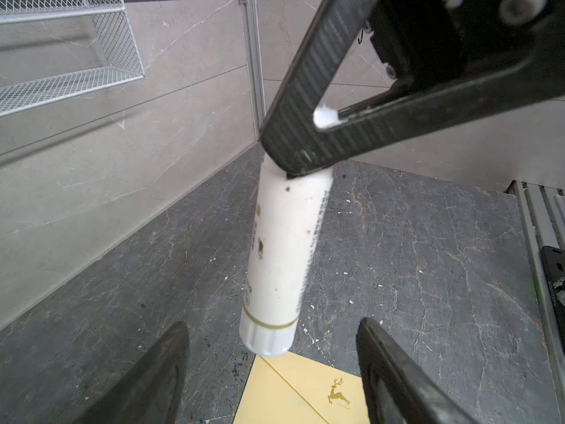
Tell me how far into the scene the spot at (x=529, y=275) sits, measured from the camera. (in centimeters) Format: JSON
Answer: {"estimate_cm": 40.7}
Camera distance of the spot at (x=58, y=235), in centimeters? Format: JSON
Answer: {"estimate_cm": 43.1}
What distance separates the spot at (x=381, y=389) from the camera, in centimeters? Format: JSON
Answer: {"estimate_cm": 8.3}
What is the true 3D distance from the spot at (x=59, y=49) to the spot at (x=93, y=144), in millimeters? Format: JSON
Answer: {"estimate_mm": 147}
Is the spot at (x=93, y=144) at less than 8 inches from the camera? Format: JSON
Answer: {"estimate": false}
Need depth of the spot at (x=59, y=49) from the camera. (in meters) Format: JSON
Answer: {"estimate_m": 0.361}
